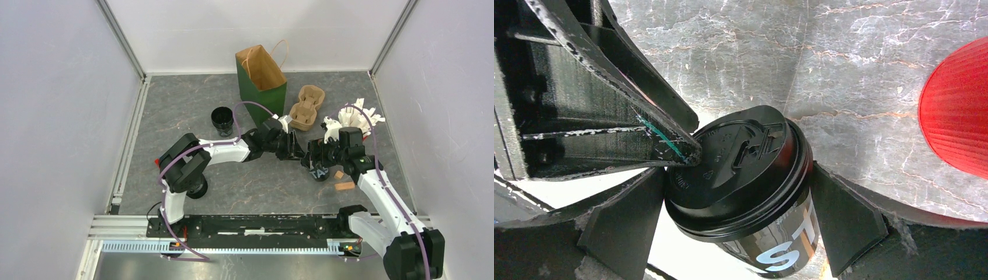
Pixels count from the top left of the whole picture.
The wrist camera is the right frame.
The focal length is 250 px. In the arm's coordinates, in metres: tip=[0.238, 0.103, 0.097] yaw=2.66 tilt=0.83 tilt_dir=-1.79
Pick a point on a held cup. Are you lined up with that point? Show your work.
Held cup: at (742, 169)
Where the gripper would land, going straight down: (736, 169)
Gap right in the picture ≈ 0.009 m
Gap up in the picture ≈ 0.005 m
Picture right, in the arm's axes = (cos(yaw), sin(yaw)) = (cos(2.66), sin(2.66)) = (-0.886, 0.463)
Picture up, in the arm's axes = (-sin(yaw), cos(yaw)) = (-0.463, -0.886)
Move = gap right × picture right + gap up × picture up = 0.009 × (-0.886, 0.463) + 0.005 × (-0.463, -0.886) = (-0.010, 0.000) m
Goal = tip + move = (0.238, 0.103) + (-0.010, 0.000) = (0.228, 0.103) m
Length of the move = √((-0.010)² + 0.000²) = 0.010 m
Lined up (within 0.02 m)? 0.010 < 0.02, so yes
